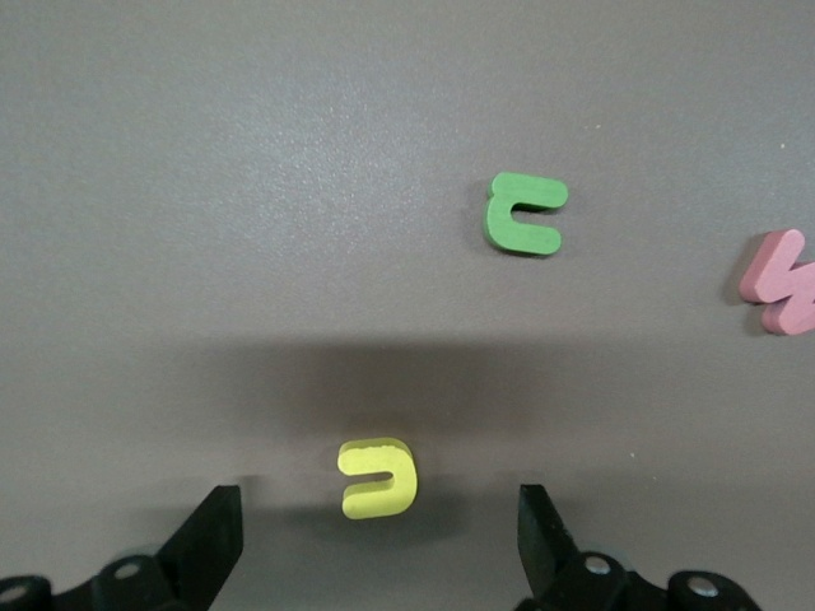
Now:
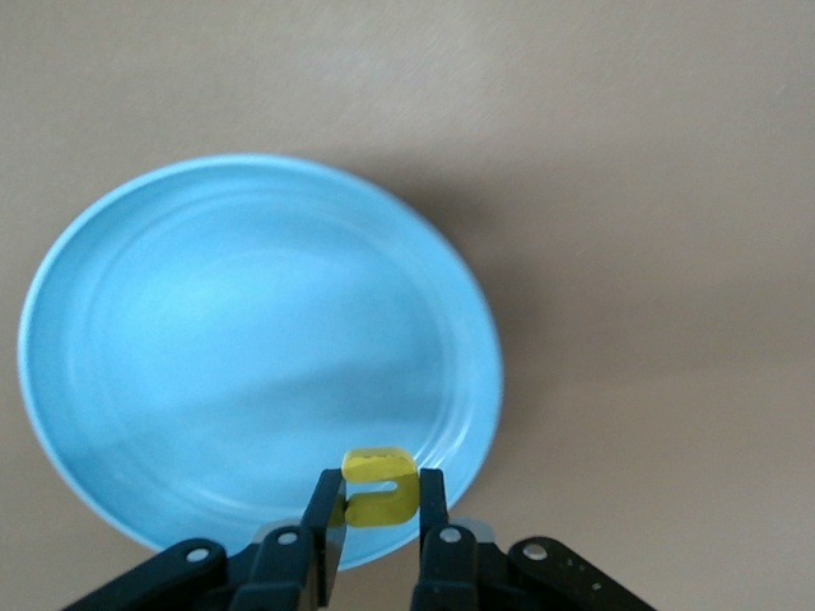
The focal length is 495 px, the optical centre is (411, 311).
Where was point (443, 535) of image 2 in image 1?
on the gripper
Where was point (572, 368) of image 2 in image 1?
out of view
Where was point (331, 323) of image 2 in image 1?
out of view
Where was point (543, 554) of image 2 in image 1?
on the gripper
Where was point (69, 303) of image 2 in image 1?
out of view
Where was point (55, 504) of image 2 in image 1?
out of view
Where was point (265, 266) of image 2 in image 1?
out of view
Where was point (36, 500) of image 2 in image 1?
out of view
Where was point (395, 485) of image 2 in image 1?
moved
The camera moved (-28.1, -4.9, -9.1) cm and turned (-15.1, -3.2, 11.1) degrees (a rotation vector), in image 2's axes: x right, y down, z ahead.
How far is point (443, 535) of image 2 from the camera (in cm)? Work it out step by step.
Match in image 1: it moves with the camera, so can't triangulate
Estimated depth ≈ 11.7 cm
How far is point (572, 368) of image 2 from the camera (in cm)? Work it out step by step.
Match in image 1: out of view, so can't triangulate
Estimated depth ≈ 23.6 cm
